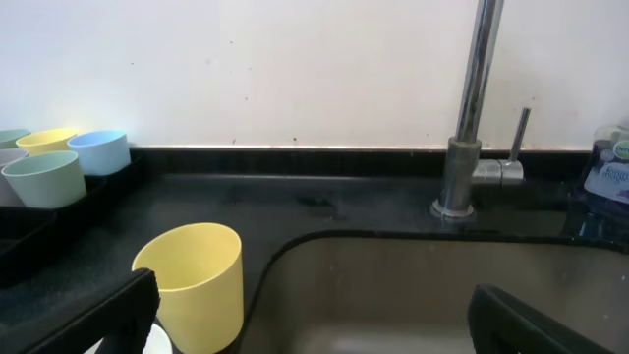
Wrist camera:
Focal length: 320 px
nearer to end effector the tap vs the yellow cup near (x=191, y=256) = The yellow cup.
